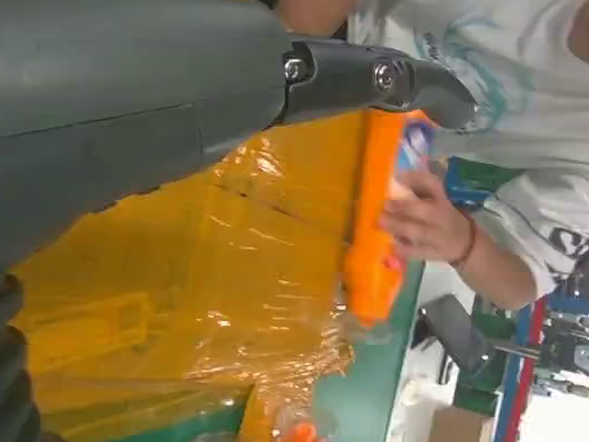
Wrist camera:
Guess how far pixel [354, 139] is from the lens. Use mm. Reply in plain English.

The distance from the camera to pixel [354, 139] is 540 millimetres.

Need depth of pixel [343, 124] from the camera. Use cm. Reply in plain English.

Pixel [343, 124] sits 51.7 centimetres from the camera.

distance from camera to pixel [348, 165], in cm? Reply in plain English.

Measured from the camera, pixel [348, 165] is 54.0 centimetres away.

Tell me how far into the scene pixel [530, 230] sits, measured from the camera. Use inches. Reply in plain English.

Pixel [530, 230] is at a depth of 22.7 inches.

